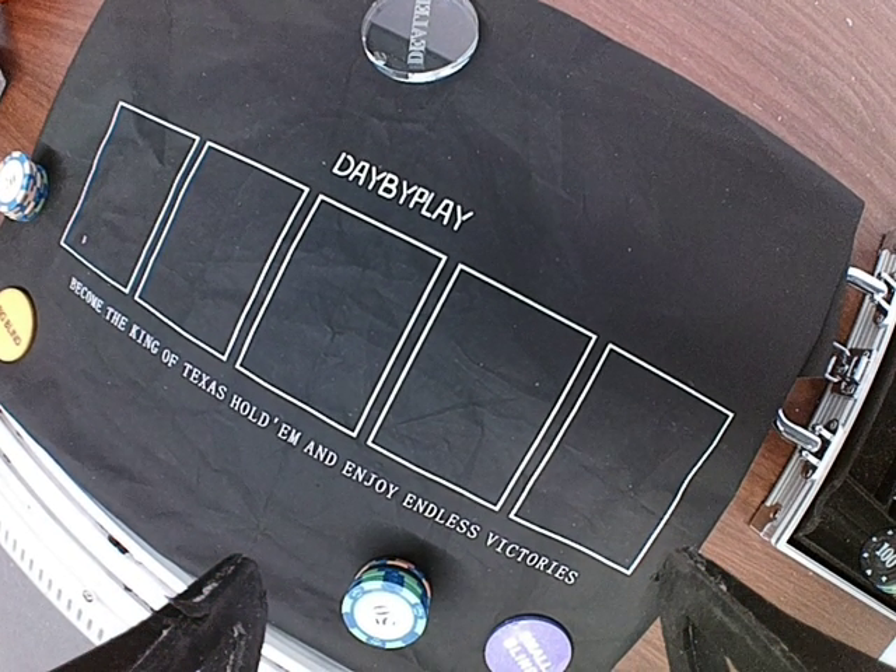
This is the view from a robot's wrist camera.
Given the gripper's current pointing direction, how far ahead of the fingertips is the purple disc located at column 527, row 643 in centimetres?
about 6.9 cm
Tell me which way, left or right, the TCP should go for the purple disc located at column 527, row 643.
right
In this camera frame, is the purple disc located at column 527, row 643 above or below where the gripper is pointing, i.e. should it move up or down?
down
